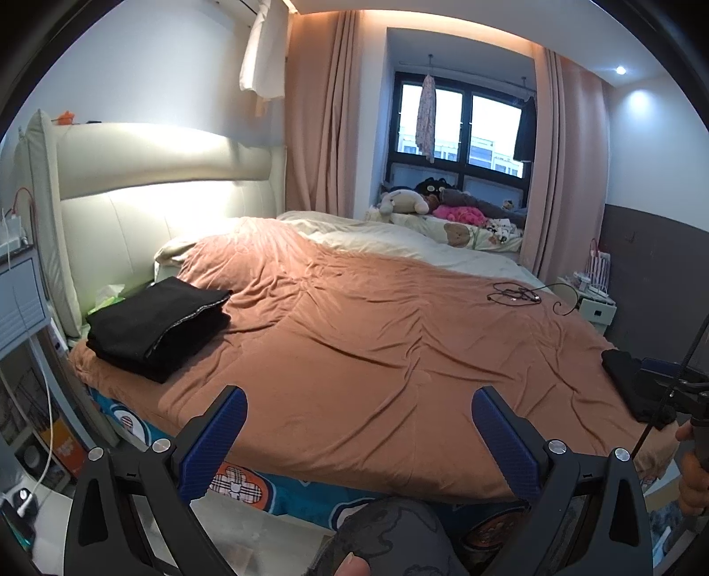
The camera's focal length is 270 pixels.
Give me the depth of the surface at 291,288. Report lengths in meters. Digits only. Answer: 0.852
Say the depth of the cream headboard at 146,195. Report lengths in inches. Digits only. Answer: 28.0
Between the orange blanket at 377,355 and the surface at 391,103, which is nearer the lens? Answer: orange blanket at 377,355
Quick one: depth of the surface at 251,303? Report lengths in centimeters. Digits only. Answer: 73.9
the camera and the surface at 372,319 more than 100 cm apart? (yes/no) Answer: No
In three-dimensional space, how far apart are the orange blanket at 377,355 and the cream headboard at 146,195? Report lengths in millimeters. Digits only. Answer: 959
